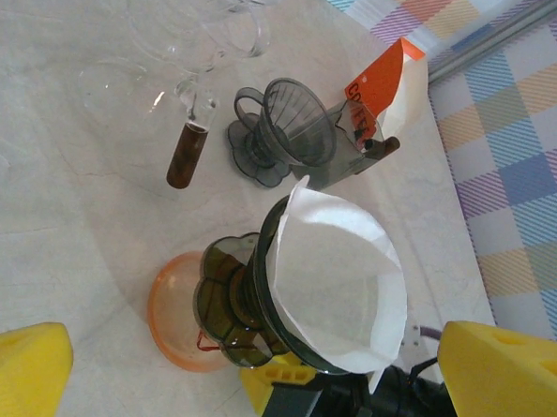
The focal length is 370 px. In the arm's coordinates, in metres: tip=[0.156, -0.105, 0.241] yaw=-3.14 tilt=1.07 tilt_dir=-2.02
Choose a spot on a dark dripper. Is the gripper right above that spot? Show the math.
Dark dripper: pixel (238, 305)
Spot straight below the gripper: (49, 368)
Error right in the image ≈ 0.080 m
Error up in the image ≈ 0.036 m
Image right, in the arm's axes = (cos(yaw), sin(yaw)) = (cos(-3.14), sin(-3.14)) = (-1.000, -0.002)
Image up, in the arm's axes = (-sin(yaw), cos(yaw)) = (0.002, -1.000)
Move = error right × image right + error up × image up = 0.080 × (-1.000, -0.002) + 0.036 × (0.002, -1.000) = (-0.080, -0.036) m
Target = tip + move = (0.156, -0.105) + (-0.080, -0.036) = (0.076, -0.141) m
Distance to move = √((-0.080)² + (-0.036)²) = 0.088 m
Lined up (within 0.02 m)? 0.088 ≥ 0.02, so no
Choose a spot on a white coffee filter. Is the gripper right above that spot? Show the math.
White coffee filter: pixel (337, 277)
Spot straight below the gripper: (49, 368)
Error right in the image ≈ 0.092 m
Error up in the image ≈ 0.041 m
Image right, in the arm's axes = (cos(yaw), sin(yaw)) = (cos(-3.14), sin(-3.14)) = (-1.000, -0.002)
Image up, in the arm's axes = (-sin(yaw), cos(yaw)) = (0.002, -1.000)
Move = error right × image right + error up × image up = 0.092 × (-1.000, -0.002) + 0.041 × (0.002, -1.000) = (-0.092, -0.041) m
Target = tip + move = (0.156, -0.105) + (-0.092, -0.041) = (0.064, -0.146) m
Distance to move = √((-0.092)² + (-0.041)²) = 0.101 m
Lined up (within 0.02 m)? 0.101 ≥ 0.02, so no
